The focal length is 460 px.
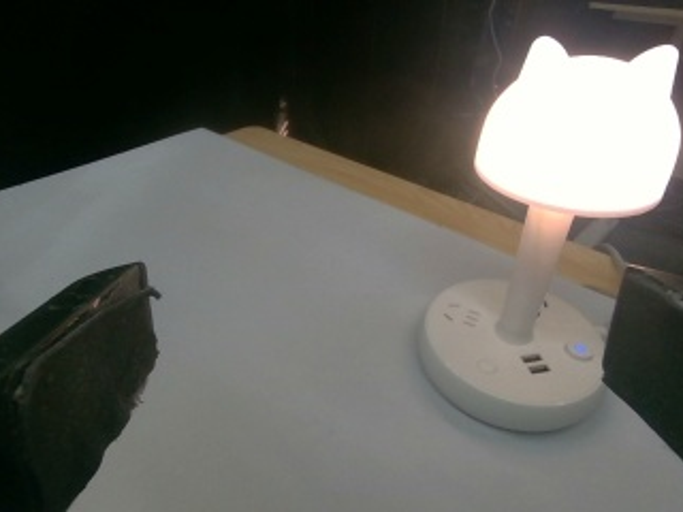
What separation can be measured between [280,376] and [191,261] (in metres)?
0.155

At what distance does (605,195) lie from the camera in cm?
20.6

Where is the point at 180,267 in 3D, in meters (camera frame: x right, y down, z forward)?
(-0.140, 0.010, 0.398)

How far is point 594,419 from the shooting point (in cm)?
28.8

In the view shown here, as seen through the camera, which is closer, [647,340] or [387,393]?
[647,340]

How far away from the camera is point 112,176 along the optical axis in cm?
53.4

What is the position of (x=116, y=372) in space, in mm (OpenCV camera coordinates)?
(-36, 19, 73)

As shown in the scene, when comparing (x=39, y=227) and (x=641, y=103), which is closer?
(x=641, y=103)

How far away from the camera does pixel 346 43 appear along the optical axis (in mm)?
1501

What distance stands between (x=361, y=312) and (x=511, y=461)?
146 mm

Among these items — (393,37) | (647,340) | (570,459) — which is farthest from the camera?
(393,37)

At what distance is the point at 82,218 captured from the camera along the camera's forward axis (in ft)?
1.493

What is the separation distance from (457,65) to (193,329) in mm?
1587

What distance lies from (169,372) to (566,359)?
0.255 meters

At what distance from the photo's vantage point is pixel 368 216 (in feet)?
1.561

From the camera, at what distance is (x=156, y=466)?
0.829 ft

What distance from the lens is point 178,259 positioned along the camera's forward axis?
1.336 ft
